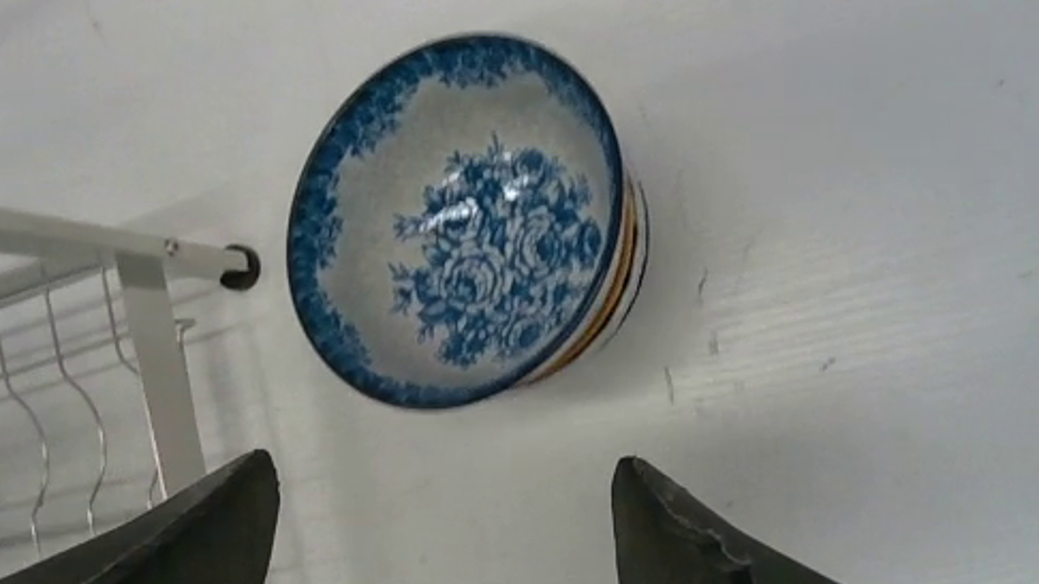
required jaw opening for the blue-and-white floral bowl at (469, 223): 11.7 centimetres
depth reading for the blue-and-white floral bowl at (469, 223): 30.3 centimetres
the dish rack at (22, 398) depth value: 48.6 centimetres
